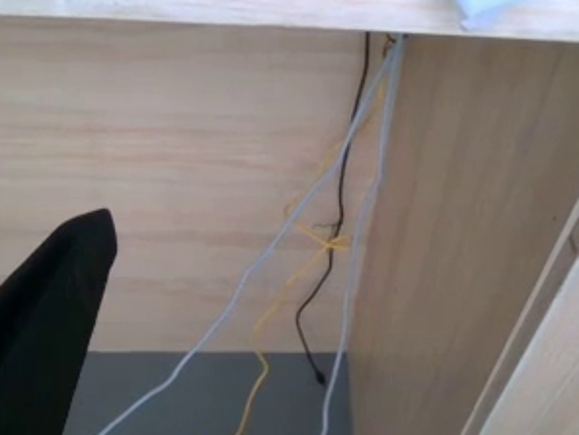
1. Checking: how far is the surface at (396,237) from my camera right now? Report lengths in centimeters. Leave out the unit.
80.9
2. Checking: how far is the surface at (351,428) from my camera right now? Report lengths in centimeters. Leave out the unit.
111.2
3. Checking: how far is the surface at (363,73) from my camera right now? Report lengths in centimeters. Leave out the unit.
81.9
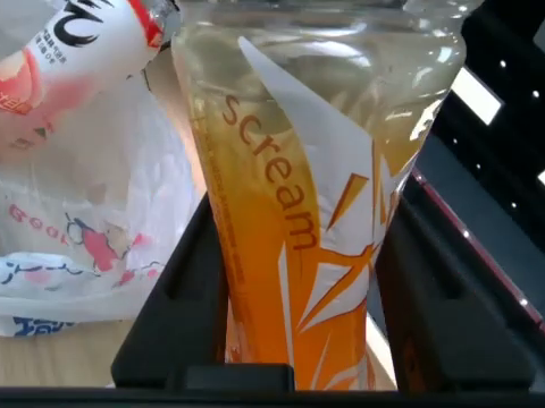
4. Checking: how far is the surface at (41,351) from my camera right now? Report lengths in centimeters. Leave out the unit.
24.0
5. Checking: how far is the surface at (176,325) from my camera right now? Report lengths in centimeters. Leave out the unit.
7.4
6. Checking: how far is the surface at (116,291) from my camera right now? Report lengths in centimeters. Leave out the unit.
26.2
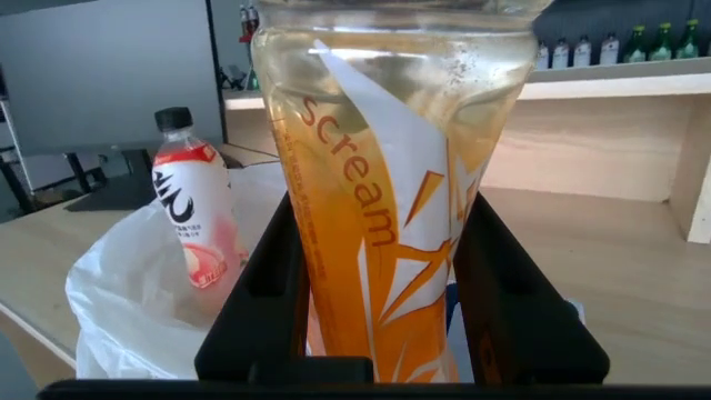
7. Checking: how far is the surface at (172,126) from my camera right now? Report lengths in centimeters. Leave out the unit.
32.9
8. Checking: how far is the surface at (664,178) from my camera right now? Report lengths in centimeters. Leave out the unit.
46.5
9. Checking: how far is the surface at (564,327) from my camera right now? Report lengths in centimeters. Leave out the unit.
7.0
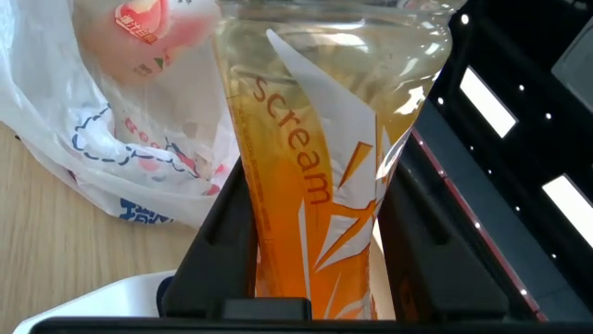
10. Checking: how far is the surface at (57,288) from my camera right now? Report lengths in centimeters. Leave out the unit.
15.6
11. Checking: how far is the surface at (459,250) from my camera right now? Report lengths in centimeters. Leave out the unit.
7.8
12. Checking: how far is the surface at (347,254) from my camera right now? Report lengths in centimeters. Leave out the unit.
9.2
